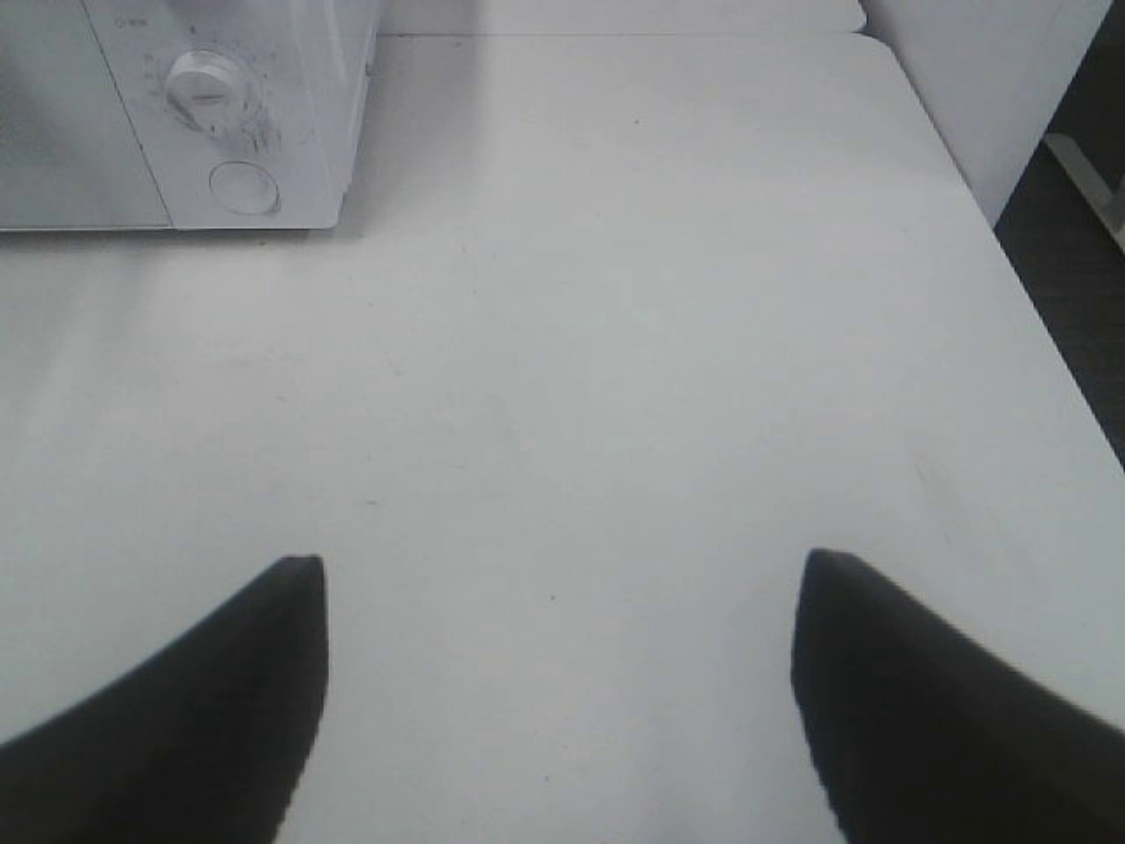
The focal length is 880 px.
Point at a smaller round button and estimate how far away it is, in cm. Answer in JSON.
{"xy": [243, 185], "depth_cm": 48.1}
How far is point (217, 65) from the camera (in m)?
0.417
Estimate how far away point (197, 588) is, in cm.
38.1
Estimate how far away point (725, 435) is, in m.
0.439
